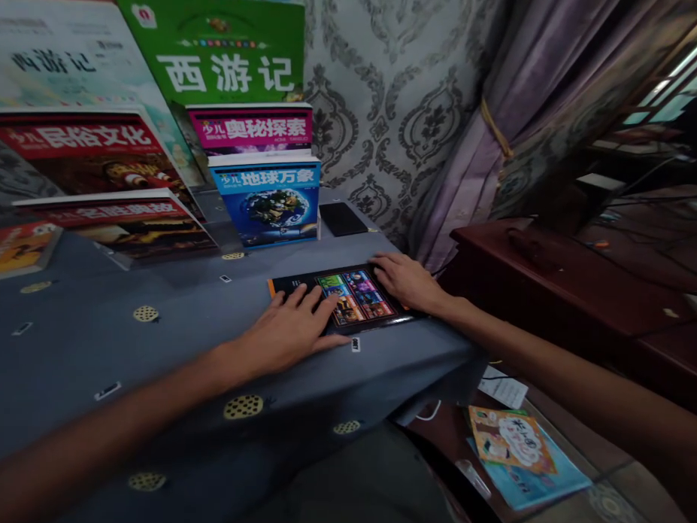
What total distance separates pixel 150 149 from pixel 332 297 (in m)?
0.33

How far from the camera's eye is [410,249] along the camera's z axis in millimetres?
1177

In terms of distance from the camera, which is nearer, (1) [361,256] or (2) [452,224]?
(1) [361,256]

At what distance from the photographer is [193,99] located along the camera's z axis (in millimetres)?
272

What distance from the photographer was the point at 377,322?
12.92 inches

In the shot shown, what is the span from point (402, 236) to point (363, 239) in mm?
686

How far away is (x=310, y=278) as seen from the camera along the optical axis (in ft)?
1.26

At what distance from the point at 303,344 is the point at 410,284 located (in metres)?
0.18

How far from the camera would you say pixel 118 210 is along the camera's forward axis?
0.26 meters

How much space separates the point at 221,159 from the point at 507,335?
45.0cm

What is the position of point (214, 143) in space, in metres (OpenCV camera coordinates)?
(-0.174, -0.203, 0.290)

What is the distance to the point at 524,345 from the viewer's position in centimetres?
28.2

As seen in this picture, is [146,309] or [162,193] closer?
[162,193]

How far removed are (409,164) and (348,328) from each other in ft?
2.49

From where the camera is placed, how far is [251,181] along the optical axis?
32.1 centimetres

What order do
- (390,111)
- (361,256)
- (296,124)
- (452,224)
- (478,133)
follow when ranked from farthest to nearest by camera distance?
1. (452,224)
2. (478,133)
3. (390,111)
4. (361,256)
5. (296,124)

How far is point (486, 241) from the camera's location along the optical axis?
1.621 feet

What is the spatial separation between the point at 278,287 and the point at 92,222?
10.39 inches

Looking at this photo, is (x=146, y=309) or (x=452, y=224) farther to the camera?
(x=452, y=224)

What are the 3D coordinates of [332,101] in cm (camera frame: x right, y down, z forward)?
(-4.1, -50.8, 57.3)

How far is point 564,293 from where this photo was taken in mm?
406

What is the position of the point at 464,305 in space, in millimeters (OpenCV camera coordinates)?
(147, 75, 327)

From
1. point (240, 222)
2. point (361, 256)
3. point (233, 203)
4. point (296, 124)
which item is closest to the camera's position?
point (296, 124)
